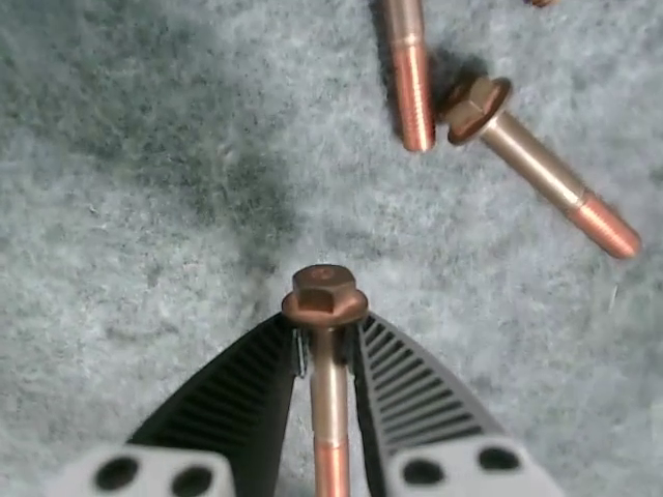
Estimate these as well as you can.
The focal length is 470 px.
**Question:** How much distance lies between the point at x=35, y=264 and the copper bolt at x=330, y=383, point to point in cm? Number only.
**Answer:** 10.6

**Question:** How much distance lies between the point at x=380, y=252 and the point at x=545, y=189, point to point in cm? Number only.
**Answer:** 5.0

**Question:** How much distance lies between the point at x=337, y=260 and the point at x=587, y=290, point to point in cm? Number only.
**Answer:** 8.1

